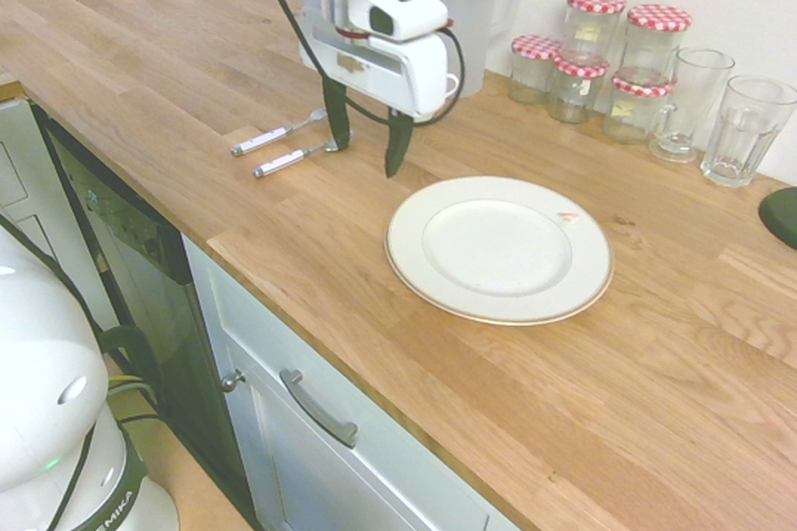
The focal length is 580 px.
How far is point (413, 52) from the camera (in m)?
0.533
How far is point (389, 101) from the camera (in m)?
0.595
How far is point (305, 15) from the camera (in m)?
0.635
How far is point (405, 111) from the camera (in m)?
0.601
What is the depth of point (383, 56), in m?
0.576
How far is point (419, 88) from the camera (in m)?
0.550
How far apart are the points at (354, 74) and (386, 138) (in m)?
0.076
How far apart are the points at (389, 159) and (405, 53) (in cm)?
14.0
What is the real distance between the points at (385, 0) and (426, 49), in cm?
5.7
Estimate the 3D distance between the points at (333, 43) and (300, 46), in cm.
6.2
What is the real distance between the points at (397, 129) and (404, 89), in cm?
5.6
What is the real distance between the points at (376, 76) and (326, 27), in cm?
8.6
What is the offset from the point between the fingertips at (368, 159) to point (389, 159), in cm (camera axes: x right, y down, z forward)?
2.4, 0.5, -4.9
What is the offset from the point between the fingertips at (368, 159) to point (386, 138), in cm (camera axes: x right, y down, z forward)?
2.1, -1.6, -6.1
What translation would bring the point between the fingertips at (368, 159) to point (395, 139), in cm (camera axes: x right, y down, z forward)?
3.0, -1.3, -7.1
